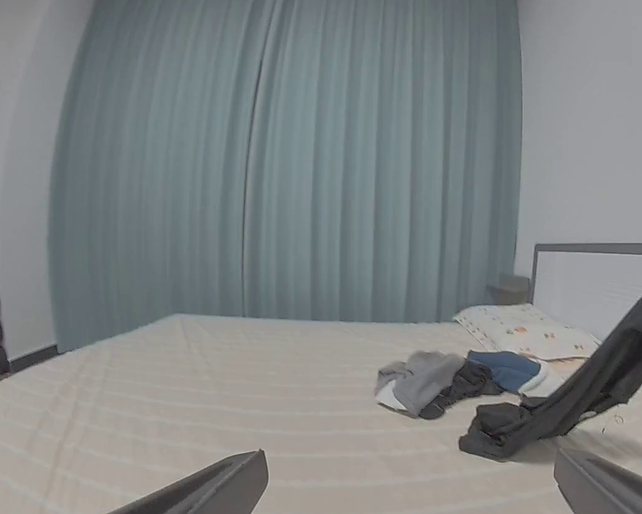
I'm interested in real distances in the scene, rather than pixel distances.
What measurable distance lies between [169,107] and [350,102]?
1.188 meters

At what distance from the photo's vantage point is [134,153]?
82.14 inches

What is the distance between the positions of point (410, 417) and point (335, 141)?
1659 millimetres

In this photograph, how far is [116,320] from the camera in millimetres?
2132

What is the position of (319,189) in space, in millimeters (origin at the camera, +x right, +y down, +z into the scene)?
(-14, -398, 1935)

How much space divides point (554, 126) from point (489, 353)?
1382 mm

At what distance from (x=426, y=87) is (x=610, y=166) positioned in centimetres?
124.7

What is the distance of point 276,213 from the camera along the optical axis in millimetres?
1968

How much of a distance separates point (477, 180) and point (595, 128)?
0.839 m

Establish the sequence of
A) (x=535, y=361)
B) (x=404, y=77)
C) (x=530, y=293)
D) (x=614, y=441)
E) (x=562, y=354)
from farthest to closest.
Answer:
(x=404, y=77), (x=530, y=293), (x=562, y=354), (x=535, y=361), (x=614, y=441)

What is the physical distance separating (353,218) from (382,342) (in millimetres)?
887

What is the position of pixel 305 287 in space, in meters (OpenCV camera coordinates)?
(-0.095, 0.181, 1.953)

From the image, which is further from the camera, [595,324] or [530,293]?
[530,293]

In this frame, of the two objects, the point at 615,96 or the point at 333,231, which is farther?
the point at 333,231

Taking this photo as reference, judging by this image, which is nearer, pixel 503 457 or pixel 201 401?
pixel 503 457

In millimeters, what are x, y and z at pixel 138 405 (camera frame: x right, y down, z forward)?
(-451, 330, 698)

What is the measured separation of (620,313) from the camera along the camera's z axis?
0.802 meters

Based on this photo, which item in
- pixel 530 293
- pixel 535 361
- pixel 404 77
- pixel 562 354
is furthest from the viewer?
pixel 404 77

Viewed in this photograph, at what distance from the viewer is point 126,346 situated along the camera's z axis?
3.799 feet

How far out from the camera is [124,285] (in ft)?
6.933

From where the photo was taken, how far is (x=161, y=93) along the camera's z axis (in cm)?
205.8

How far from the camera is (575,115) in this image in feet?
3.877

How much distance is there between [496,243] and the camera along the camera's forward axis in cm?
184.5
